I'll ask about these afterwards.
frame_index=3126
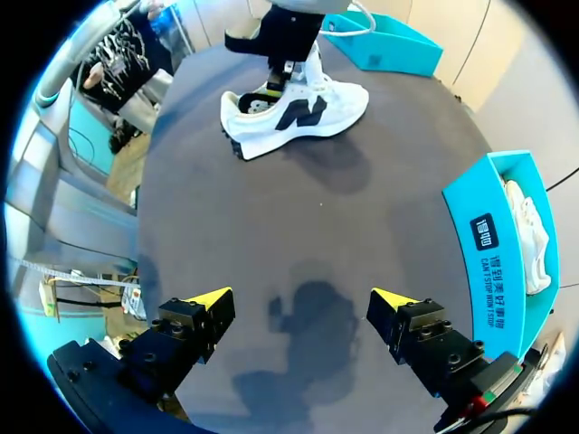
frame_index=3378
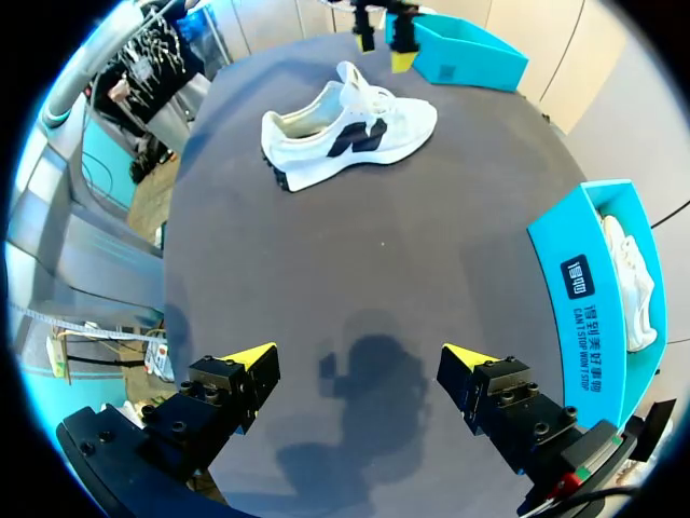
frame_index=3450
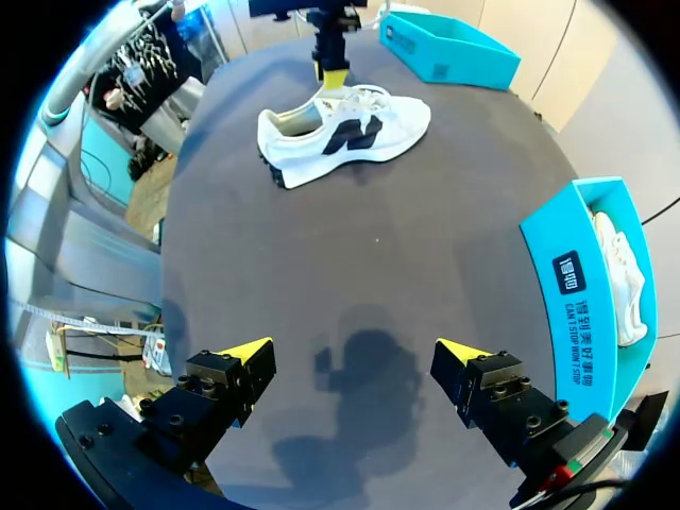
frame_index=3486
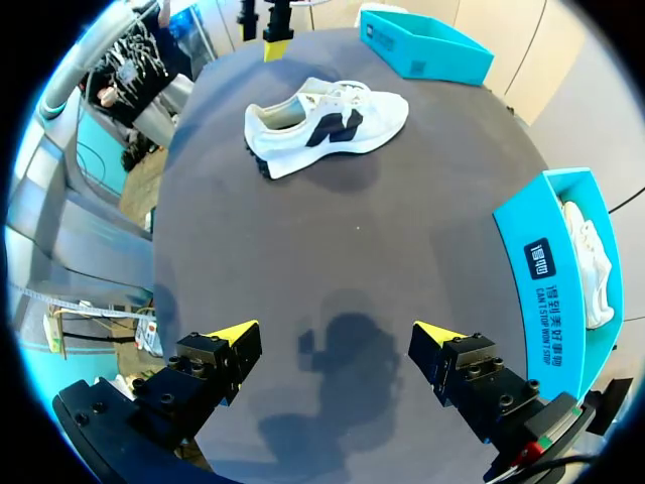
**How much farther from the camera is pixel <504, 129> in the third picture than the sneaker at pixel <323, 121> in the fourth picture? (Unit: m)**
0.099m

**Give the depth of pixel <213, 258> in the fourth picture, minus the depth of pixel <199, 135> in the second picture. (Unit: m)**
-0.103m

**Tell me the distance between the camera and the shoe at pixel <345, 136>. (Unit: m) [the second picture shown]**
0.268m

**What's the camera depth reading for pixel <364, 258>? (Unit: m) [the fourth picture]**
0.290m

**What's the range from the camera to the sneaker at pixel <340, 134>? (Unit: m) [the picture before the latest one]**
0.268m

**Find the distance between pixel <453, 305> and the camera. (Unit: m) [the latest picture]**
0.266m

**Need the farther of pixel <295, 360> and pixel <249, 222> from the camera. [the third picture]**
Pixel <249, 222>

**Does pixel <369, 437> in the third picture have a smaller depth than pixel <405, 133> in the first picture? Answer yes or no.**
Yes

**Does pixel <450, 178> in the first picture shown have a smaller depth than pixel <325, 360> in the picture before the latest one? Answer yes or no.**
No

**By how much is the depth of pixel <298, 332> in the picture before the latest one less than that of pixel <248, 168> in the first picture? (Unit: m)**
0.052m

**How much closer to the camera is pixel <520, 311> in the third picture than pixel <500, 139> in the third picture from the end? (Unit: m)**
0.086m

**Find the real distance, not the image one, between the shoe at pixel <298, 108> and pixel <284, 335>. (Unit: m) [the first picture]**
0.354m

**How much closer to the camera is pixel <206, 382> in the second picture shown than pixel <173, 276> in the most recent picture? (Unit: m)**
0.235m

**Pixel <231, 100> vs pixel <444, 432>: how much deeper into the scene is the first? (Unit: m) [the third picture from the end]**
0.206m

